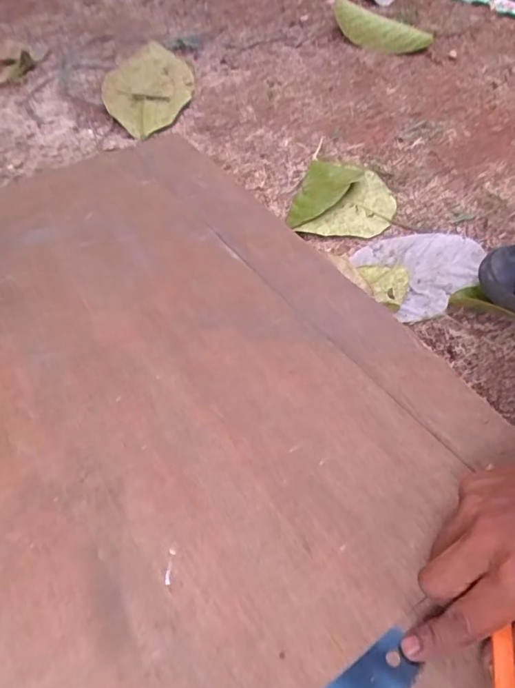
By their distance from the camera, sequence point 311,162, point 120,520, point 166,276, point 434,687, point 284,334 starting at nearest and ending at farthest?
point 434,687 → point 120,520 → point 284,334 → point 166,276 → point 311,162

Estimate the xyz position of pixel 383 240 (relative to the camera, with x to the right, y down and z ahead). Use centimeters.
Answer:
(15.2, -12.4, 55.6)

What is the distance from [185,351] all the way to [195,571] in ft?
0.609

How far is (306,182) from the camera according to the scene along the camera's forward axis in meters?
0.613

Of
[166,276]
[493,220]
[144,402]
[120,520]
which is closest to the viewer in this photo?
[120,520]

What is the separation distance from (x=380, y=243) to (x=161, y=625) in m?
0.447

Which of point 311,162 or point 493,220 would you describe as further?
point 311,162

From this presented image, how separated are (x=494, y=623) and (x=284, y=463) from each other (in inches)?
6.41

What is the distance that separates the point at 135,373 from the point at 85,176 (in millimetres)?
326

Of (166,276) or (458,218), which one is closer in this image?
(166,276)

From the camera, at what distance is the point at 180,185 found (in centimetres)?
57.9

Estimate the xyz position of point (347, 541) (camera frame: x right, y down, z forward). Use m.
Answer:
(0.063, 0.138, 0.324)

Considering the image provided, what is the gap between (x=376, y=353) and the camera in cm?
42.4

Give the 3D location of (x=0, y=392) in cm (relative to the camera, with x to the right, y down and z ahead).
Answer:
(-22.3, 4.2, 40.1)

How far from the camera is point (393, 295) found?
1.636 feet

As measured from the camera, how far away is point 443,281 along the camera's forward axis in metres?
0.520

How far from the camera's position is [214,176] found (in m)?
0.613

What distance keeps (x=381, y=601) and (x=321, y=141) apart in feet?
1.921

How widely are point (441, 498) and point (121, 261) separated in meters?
0.379

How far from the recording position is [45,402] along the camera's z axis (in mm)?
395

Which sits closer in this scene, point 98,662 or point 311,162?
point 98,662

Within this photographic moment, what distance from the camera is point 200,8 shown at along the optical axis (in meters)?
0.921

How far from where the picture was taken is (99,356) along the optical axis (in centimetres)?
42.3
